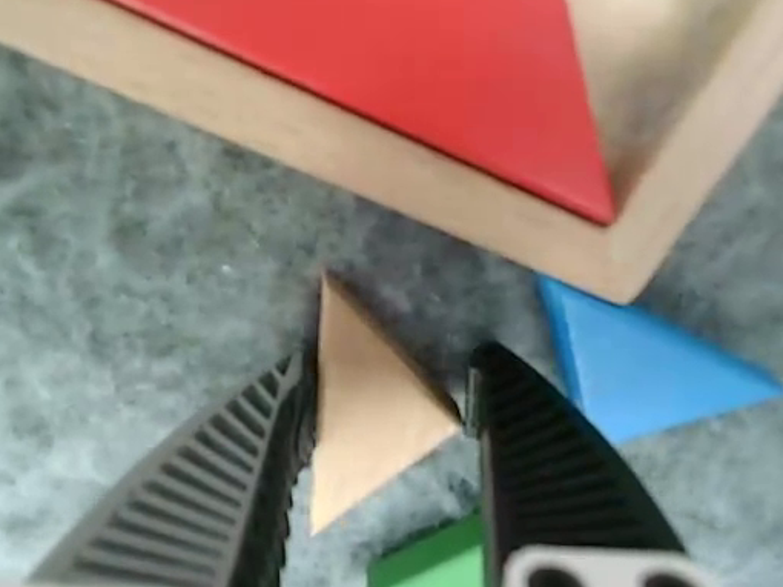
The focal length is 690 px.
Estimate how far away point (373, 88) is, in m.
0.092
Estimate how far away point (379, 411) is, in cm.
11.4
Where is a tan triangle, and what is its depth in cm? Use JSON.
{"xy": [367, 420], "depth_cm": 11.4}
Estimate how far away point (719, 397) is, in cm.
11.6
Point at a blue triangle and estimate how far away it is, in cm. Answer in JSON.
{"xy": [642, 366], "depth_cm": 11.2}
